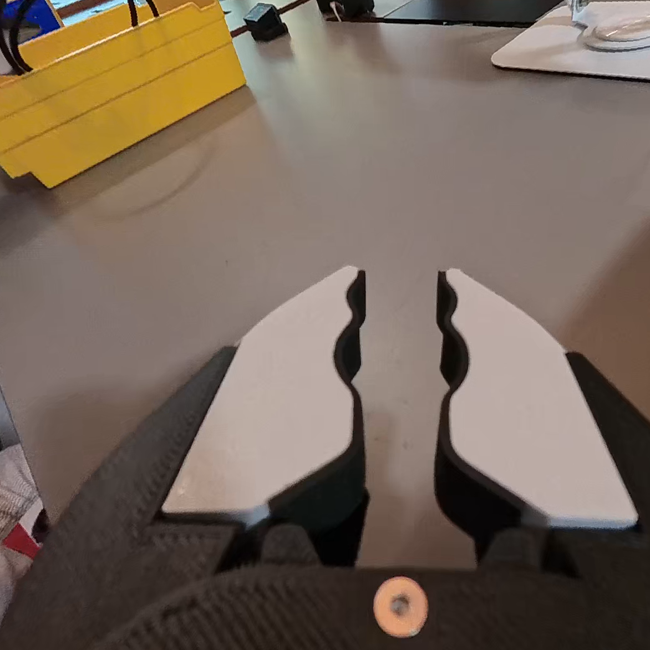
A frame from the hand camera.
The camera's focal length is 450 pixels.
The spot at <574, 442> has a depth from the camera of 2.8 in.
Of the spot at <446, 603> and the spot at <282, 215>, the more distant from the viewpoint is the spot at <282, 215>.
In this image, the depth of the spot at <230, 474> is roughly 2.9 in.
